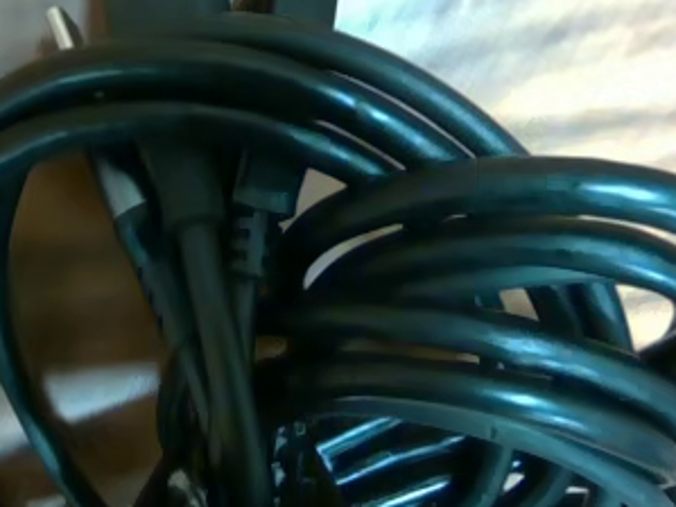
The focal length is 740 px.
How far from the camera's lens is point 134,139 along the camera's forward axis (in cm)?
8.1

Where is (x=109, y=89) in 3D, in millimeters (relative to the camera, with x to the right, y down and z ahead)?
(-26, -18, 79)

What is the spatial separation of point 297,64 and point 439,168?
0.019 m

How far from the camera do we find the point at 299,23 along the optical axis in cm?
8.1

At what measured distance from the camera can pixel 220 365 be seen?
8.1 centimetres

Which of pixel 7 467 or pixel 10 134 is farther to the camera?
pixel 7 467

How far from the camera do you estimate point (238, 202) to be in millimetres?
83

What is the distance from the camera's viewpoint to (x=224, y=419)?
80 mm

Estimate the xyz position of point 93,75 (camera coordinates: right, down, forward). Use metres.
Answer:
(-0.027, -0.019, 0.077)

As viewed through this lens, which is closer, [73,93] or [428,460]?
[73,93]

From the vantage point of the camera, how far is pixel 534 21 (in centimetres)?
11.4

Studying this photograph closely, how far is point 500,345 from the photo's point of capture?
0.286ft

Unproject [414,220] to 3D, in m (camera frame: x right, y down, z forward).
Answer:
(0.008, -0.004, 0.084)

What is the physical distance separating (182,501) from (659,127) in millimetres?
95

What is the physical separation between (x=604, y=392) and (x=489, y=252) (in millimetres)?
22

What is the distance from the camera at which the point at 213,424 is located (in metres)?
0.081

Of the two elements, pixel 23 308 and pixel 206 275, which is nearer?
pixel 206 275

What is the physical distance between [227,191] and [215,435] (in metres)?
0.027

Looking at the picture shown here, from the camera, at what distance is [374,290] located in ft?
0.295

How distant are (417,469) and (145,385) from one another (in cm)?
4.3
